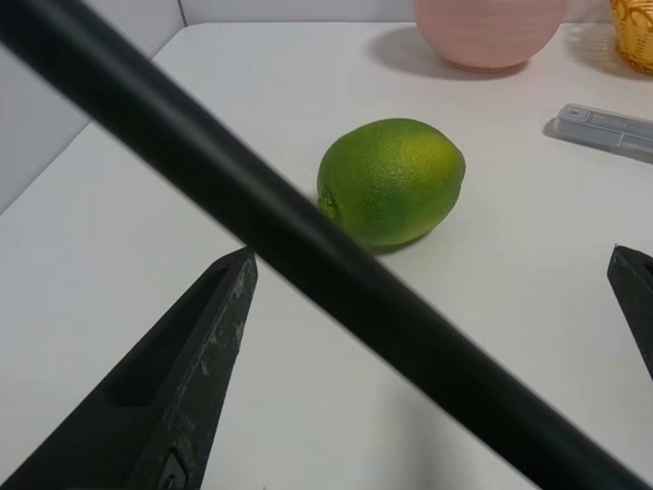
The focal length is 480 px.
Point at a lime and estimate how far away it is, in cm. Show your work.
Pixel: (392, 165)
Opposite edges: (341, 137), (440, 221)
Size in the image = sqrt((440 - 341)**2 + (221 - 137)**2) = 130 px
Real size ~ 6.7 cm
Distance = focal length * real size / size in the image = 480 * 6.7 / 130 = 24.7 cm
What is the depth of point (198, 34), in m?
0.546
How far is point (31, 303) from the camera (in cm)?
24.6
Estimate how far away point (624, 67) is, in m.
0.467
